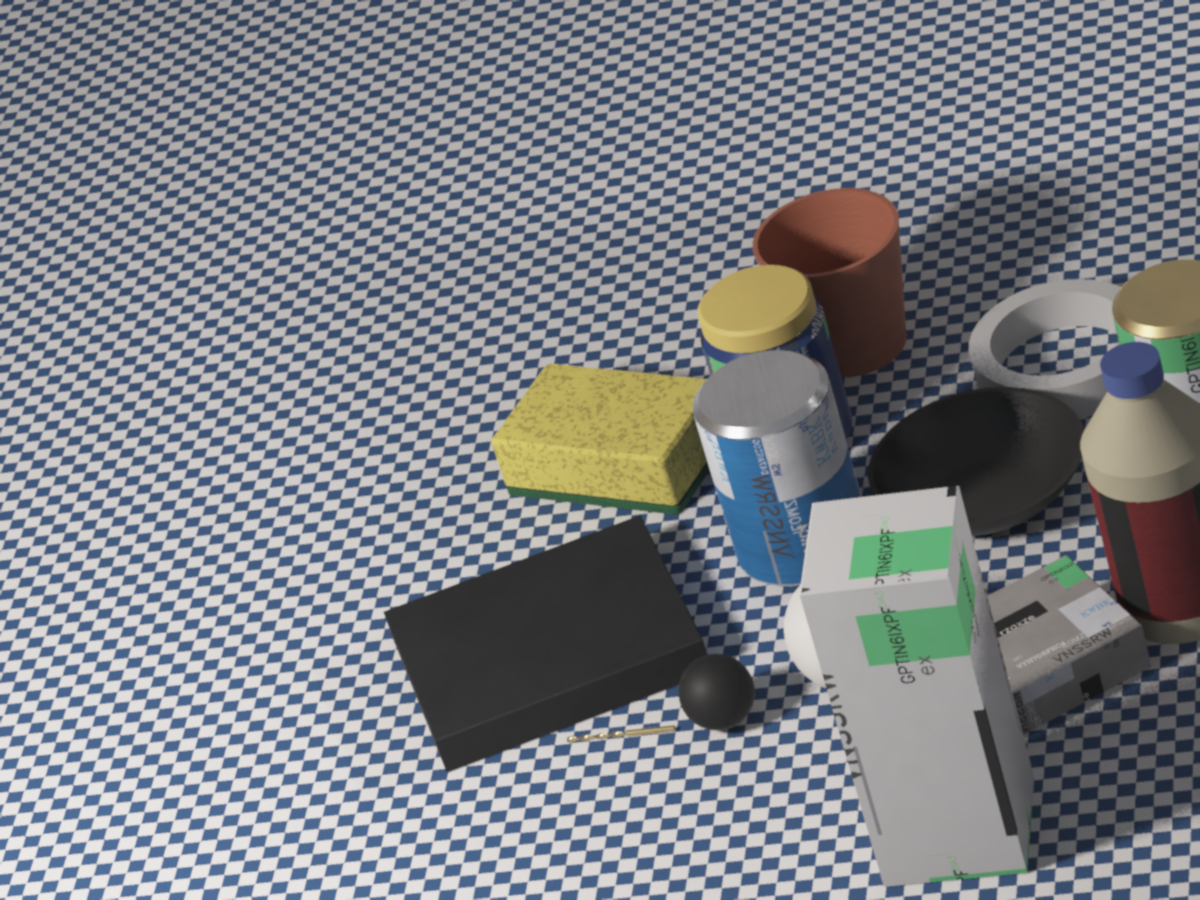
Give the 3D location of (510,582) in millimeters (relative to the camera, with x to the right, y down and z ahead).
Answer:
(-49, 72, 2501)

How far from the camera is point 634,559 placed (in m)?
2.490

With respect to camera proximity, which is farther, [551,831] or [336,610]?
[336,610]

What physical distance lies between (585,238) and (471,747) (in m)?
0.474

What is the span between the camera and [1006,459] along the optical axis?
2.511 metres

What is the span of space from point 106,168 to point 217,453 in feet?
1.168

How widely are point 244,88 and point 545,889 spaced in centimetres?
86.6

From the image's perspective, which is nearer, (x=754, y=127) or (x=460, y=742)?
(x=460, y=742)

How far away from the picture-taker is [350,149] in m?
2.942

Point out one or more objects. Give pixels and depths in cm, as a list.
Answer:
- box (1063,641): 233.8 cm

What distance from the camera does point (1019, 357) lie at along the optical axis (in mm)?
2588

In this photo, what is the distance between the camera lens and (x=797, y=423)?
2.411 m

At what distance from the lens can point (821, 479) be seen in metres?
2.436

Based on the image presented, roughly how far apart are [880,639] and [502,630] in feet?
1.154

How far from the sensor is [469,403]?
2.686 m

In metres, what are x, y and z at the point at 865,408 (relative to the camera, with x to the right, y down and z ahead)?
(0.149, -0.023, 2.586)

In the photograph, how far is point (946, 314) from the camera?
8.655 feet

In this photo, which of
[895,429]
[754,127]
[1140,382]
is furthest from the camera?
[754,127]
